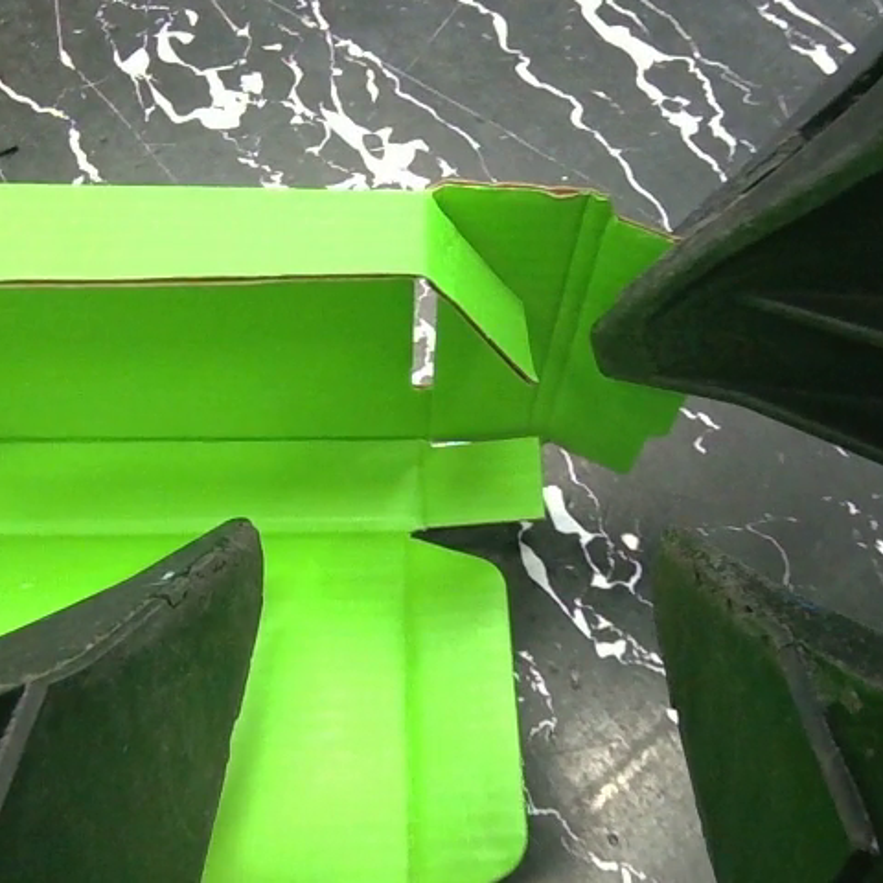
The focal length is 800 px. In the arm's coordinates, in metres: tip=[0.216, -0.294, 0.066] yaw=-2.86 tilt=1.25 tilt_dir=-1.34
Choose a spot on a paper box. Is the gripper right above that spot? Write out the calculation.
Paper box: pixel (41, 376)
Spot straight below the gripper: (431, 582)
Offset right in the picture ≈ -0.085 m
Offset up in the picture ≈ 0.035 m
Picture right, in the arm's axes = (cos(yaw), sin(yaw)) = (cos(-2.86), sin(-2.86)) = (-0.961, -0.278)
Picture up, in the arm's axes = (-sin(yaw), cos(yaw)) = (0.278, -0.961)
Move = offset right · picture right + offset up · picture up = -0.085 · (-0.961, -0.278) + 0.035 · (0.278, -0.961) = (0.091, -0.010) m
Target = tip + move = (0.216, -0.294) + (0.091, -0.010) = (0.307, -0.304) m
Length of the move = √(0.091² + (-0.010)²) = 0.092 m
Lined up (within 0.02 m)? 0.092 ≥ 0.02, so no
